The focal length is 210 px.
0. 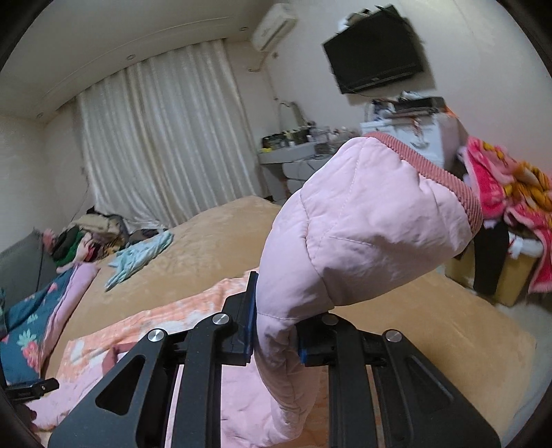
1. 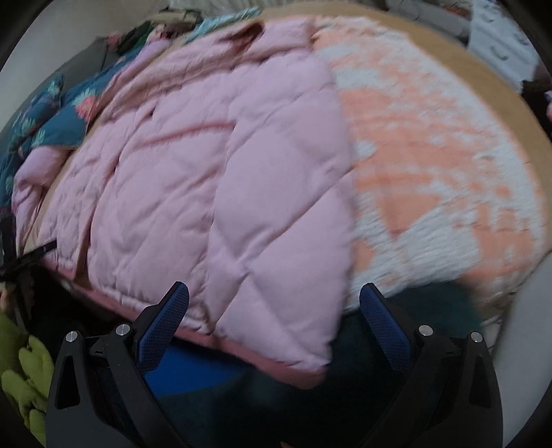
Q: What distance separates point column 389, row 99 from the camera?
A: about 18.0 cm
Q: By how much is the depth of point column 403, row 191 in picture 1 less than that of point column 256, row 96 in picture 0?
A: 239.8 cm
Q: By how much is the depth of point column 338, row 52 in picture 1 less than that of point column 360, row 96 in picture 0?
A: 106.7 cm
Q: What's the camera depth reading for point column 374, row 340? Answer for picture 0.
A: about 6.9 cm
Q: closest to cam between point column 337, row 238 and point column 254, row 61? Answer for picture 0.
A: point column 337, row 238
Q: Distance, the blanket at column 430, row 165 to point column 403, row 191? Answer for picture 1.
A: about 4.5 cm
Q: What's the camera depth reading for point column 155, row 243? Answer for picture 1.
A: about 13.2 cm
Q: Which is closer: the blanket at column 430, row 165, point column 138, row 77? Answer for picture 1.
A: the blanket at column 430, row 165
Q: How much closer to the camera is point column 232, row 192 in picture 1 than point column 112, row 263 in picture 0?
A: 104.8 cm
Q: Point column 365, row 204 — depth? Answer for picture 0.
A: about 7.1 cm
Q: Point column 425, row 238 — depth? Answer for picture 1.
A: about 11.5 cm
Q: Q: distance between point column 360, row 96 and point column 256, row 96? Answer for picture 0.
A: about 170.8 cm
